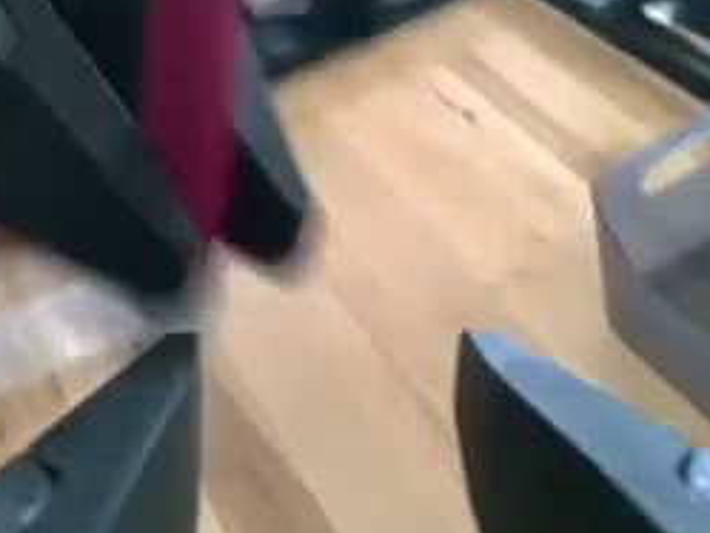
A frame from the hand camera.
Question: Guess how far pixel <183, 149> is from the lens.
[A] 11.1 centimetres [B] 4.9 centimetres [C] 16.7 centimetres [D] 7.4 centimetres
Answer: A

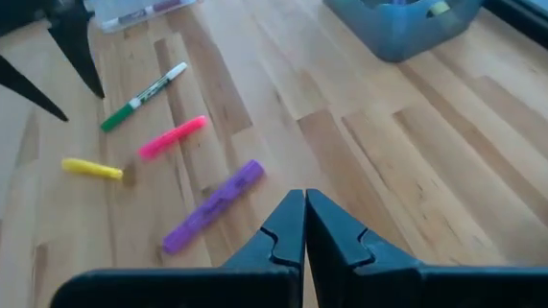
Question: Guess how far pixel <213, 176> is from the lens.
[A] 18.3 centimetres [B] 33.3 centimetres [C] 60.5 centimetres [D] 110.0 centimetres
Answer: B

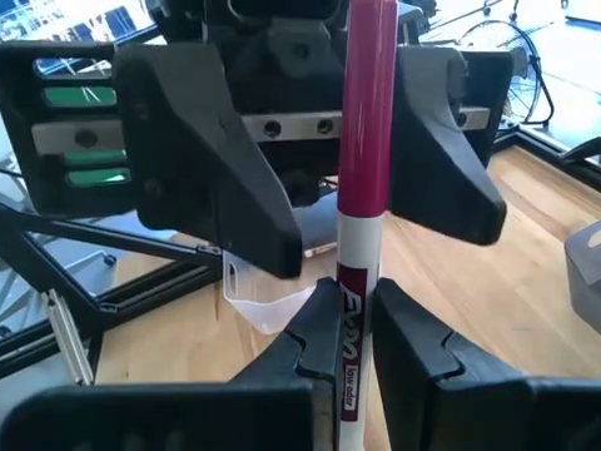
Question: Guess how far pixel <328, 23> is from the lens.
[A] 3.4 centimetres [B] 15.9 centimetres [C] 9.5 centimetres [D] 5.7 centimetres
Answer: B

